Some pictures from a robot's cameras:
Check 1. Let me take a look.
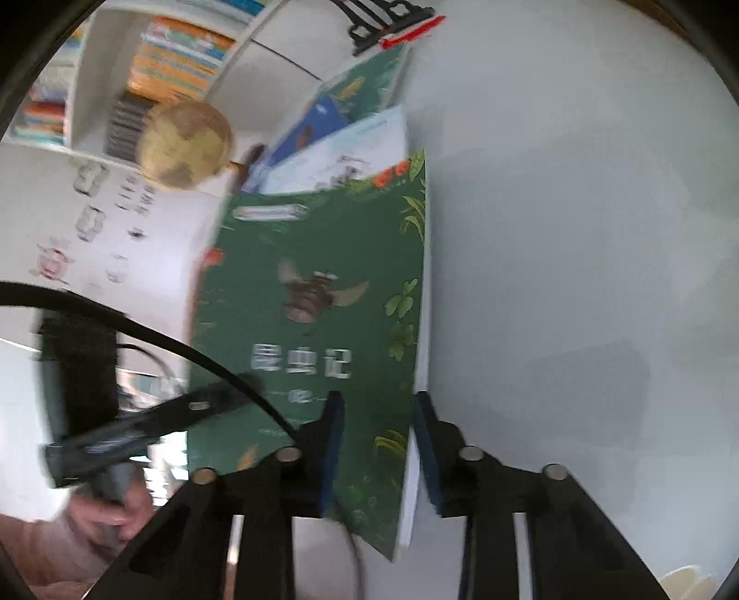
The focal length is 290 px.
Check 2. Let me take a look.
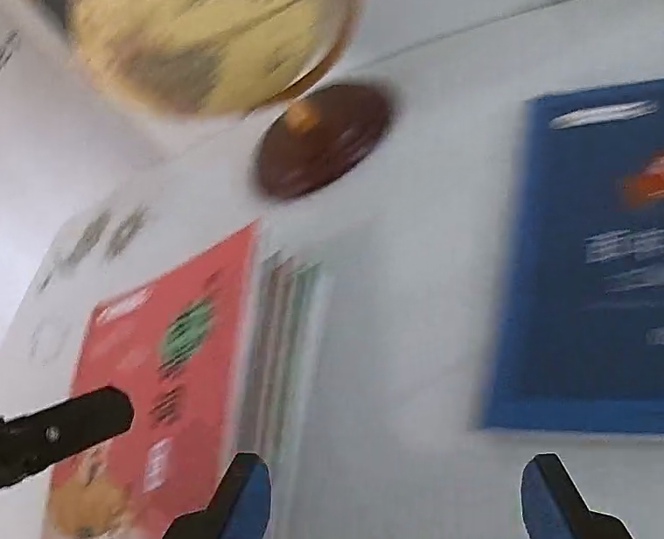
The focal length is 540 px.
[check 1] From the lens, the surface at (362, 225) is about 15.1 cm away.
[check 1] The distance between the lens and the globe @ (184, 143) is 32.0 cm.
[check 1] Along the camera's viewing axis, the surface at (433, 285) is 14.4 cm out.
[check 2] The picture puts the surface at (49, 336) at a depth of 57.8 cm.
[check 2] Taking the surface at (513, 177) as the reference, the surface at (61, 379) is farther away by 18.9 cm.
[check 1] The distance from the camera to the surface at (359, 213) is 15.4 cm.
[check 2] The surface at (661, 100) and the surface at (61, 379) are 55.8 cm apart.
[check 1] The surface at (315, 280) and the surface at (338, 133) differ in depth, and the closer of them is the surface at (315, 280).
